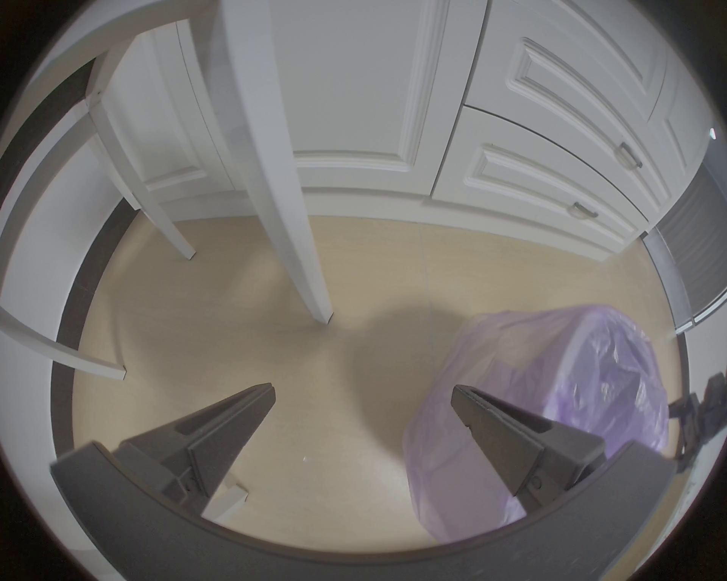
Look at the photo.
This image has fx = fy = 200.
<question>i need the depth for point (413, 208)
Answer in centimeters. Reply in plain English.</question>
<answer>Looking through the camera, point (413, 208) is about 39.6 centimeters away.</answer>
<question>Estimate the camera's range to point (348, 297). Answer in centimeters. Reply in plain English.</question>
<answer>From the viewpoint of this photo, point (348, 297) is 34.4 centimeters away.</answer>
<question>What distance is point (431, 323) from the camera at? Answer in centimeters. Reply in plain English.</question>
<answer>The camera is separated from point (431, 323) by 33.0 centimeters.</answer>
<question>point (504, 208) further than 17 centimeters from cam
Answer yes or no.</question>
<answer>Yes.</answer>
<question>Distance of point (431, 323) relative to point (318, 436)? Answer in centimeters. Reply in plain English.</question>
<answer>The actual distance between point (318, 436) and point (431, 323) is close to 25.7 centimeters.</answer>
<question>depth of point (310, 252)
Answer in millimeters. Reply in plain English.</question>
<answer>From the lens, point (310, 252) is about 170 millimeters away.</answer>
